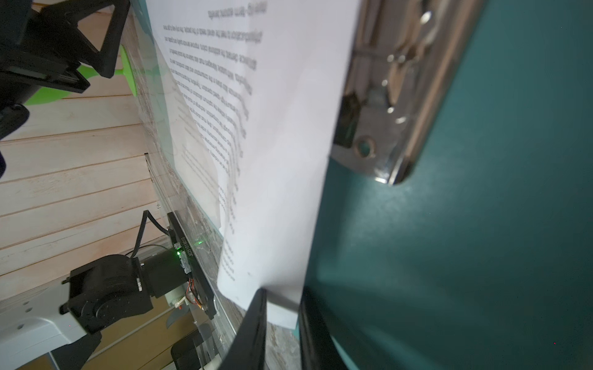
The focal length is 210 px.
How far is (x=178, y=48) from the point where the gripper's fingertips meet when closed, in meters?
0.15

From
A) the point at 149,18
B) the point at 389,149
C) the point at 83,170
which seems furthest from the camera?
the point at 83,170

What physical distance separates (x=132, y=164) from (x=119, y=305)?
0.37 m

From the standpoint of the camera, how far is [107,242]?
590mm

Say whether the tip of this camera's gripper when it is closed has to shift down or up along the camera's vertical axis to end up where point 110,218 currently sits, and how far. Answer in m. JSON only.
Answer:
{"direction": "down", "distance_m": 0.044}

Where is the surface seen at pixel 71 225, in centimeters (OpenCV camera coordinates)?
(-52.1, 10.3, 51.4)

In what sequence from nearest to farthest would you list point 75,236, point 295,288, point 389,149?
point 389,149 < point 295,288 < point 75,236

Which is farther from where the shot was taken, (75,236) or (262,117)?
(75,236)

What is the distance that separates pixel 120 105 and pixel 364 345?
591 millimetres

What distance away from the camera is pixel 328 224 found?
70 millimetres

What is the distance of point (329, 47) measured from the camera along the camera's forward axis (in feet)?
0.16

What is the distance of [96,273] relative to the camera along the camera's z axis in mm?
285

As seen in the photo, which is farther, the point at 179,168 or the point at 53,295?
the point at 53,295

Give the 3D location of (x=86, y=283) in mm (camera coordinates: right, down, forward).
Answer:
(-257, 127, 274)

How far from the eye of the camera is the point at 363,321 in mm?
71

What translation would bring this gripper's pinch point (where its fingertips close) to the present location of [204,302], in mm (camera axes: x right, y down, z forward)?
(-119, 126, 229)

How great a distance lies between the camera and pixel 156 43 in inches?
6.87

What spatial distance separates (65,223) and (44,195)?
0.08m

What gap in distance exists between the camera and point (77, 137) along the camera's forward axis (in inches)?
17.42

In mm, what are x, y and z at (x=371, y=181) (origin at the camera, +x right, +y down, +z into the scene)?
(23, 0, 53)

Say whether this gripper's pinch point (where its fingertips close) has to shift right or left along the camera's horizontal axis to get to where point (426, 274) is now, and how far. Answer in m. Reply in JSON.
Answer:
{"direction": "right", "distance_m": 0.036}

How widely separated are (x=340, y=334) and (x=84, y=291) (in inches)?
13.34

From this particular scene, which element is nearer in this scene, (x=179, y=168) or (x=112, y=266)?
(x=179, y=168)

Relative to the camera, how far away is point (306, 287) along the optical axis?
9.2cm

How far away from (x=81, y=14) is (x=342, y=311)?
0.32 m

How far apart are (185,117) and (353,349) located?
17.3 cm

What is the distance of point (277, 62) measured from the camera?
2.19 inches
